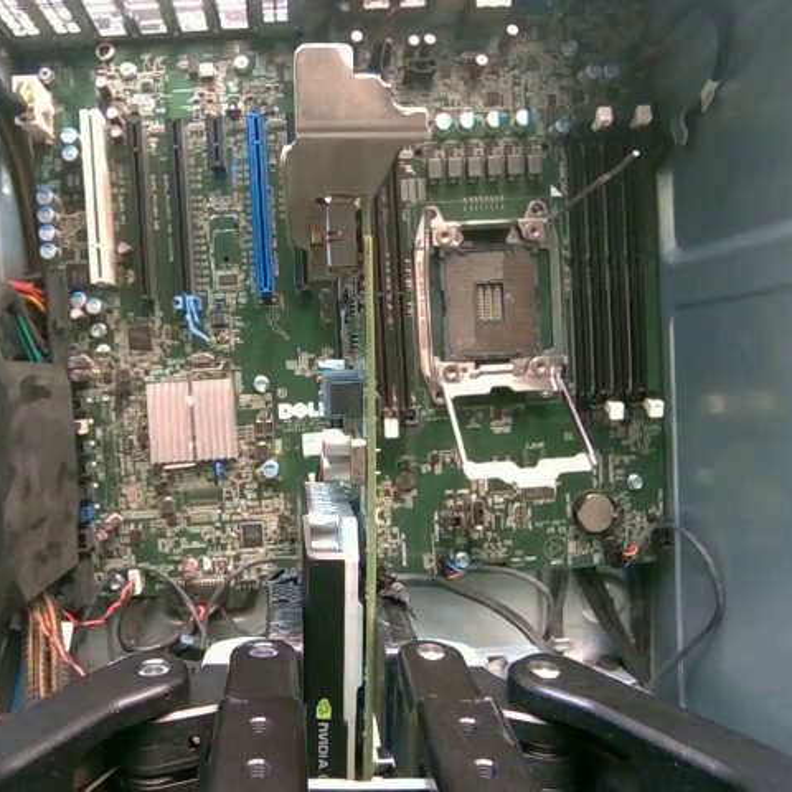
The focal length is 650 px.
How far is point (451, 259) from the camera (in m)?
0.336
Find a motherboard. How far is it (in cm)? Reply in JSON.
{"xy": [218, 330], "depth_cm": 33.7}
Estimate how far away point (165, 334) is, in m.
0.337
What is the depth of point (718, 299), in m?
0.297
